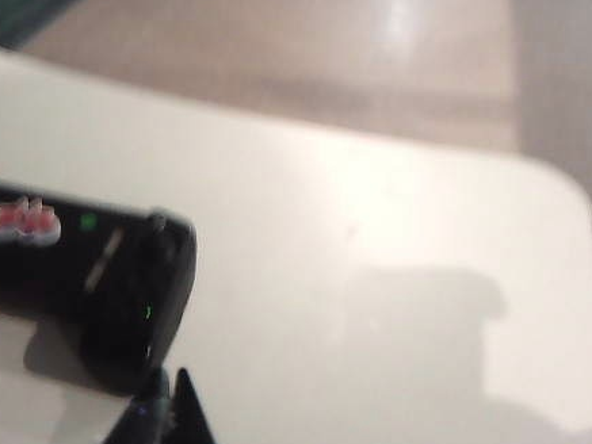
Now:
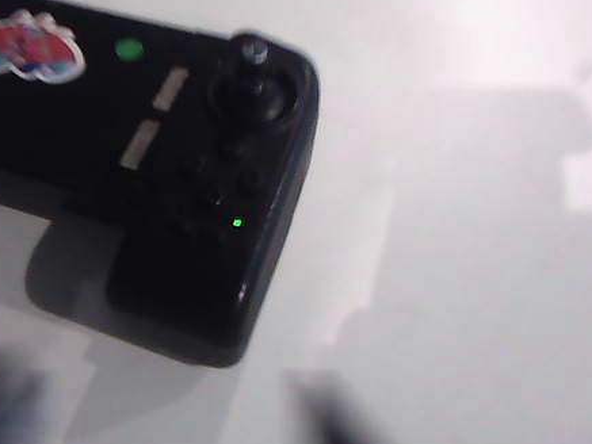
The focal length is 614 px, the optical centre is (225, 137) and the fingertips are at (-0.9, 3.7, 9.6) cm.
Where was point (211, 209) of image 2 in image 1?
[135, 305]
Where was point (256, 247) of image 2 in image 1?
[158, 323]
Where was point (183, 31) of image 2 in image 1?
[119, 215]
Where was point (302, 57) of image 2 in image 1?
[186, 226]
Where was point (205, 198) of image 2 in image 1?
[132, 299]
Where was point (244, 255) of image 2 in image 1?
[151, 327]
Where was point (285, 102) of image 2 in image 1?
[176, 246]
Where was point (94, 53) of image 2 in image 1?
[66, 220]
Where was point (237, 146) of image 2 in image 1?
[150, 272]
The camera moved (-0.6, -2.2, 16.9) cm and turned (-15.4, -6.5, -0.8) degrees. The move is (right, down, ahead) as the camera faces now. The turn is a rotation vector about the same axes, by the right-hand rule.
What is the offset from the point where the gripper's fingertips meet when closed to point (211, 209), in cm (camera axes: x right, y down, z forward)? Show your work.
Same point in image 1: (135, 305)
Lens distortion: small
Corrected for the turn = (135, 305) rotated by (15.4, 6.5, 0.8) degrees = (206, 134)
Disparity in y = 134 - 209 = -75 px
Pixels from centre = 134 - 137 = -3 px
Depth = (focal length · move down - pixels from centre · move ahead) / disparity = (614 · (-2.2) - (-3) · 16.9) / (-75) = (-1350.8 - (-50.7)) / (-75) = -1300.1 / (-75) = 17.3 cm
Right of the camera = (x - centre x) · depth / focal length = (211 - 225) · 17.3 / 614 = -0.4 cm
Down from the camera = (y - centre y) · depth / focal length = (209 - 137) · 17.3 / 614 = 2.0 cm
Offset = (right, down, depth) - fingertips = (-0.4, 2.0, 17.3) - (-0.9, 3.7, 9.6) = (0.5, -1.7, 7.7) cm
Between the fingers? no
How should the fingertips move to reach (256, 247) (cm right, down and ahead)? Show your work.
Same point in image 1: (158, 323)
Lens distortion: small
Corrected for the turn = (158, 323) rotated by (15.4, 6.5, 0.8) degrees = (228, 151)
Disparity in y = 151 - 247 = -96 px
Pixels from centre = 151 - 137 = 14 px
Depth = (focal length · move down - pixels from centre · move ahead) / disparity = (614 · (-2.2) - 14 · 16.9) / (-96) = (-1350.8 - 236.6) / (-96) = -1587.4 / (-96) = 16.5 cm
Right of the camera = (x - centre x) · depth / focal length = (256 - 225) · 16.5 / 614 = 0.8 cm
Down from the camera = (y - centre y) · depth / focal length = (247 - 137) · 16.5 / 614 = 3.0 cm
Offset = (right, down, depth) - fingertips = (0.8, 3.0, 16.5) - (-0.9, 3.7, 9.6) = (1.7, -0.7, 6.9) cm
Between the fingers? no
